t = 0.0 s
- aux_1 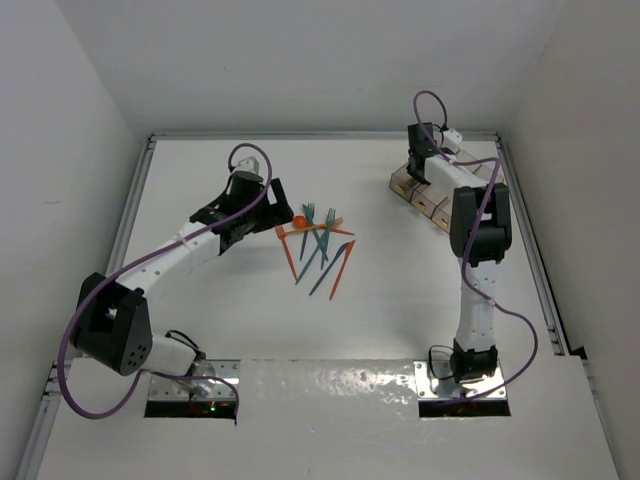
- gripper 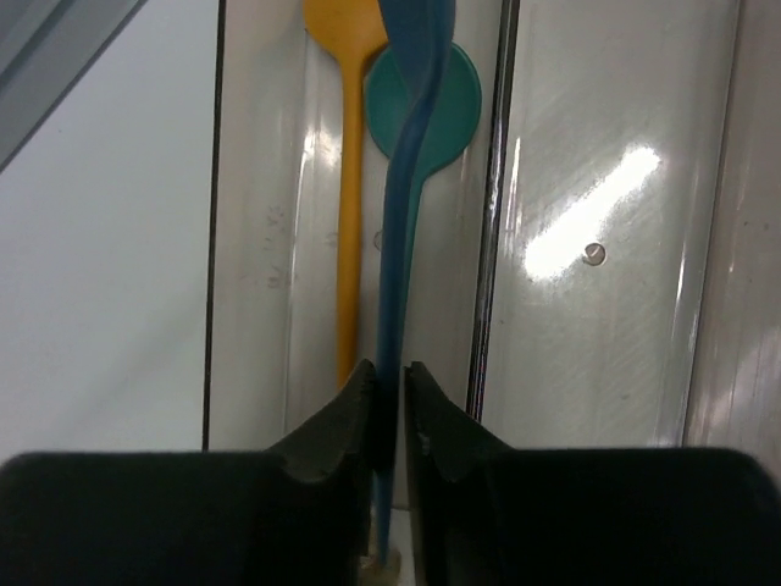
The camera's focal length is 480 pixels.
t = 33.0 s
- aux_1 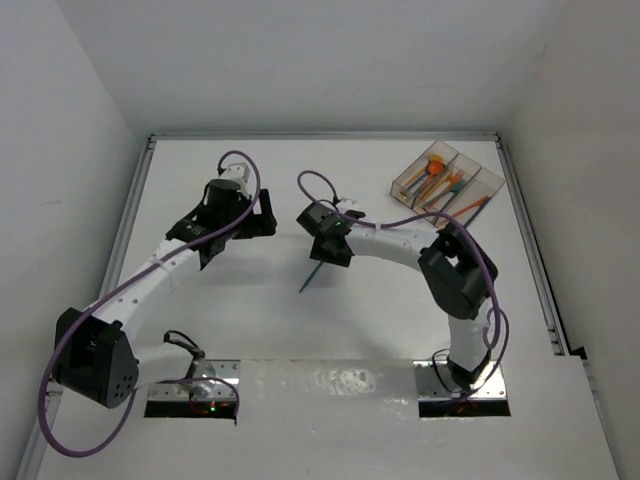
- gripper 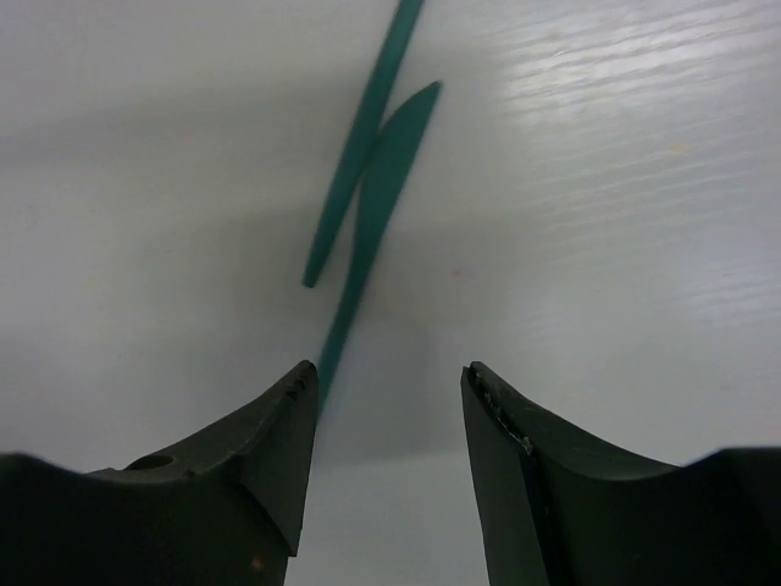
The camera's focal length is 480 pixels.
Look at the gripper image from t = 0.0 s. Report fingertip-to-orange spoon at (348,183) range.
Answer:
7 cm.
